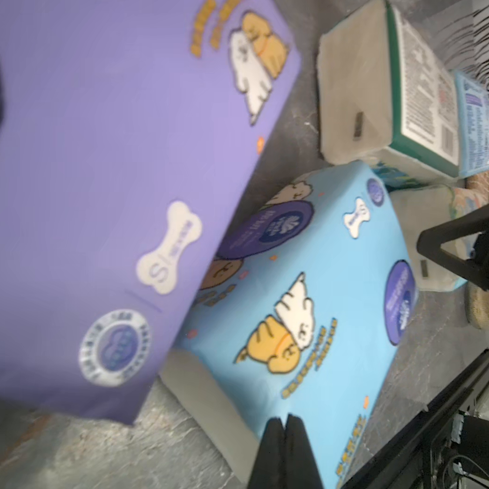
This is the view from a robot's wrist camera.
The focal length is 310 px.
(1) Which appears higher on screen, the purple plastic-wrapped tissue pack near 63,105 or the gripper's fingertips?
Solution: The purple plastic-wrapped tissue pack near 63,105.
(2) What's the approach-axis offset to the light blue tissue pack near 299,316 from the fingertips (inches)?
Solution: 1.2 inches.
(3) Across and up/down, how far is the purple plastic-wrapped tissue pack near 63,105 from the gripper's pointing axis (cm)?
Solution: 4.5 centimetres left, 8.4 centimetres up.
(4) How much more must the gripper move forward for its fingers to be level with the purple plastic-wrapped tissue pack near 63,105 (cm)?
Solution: 0.6 centimetres.
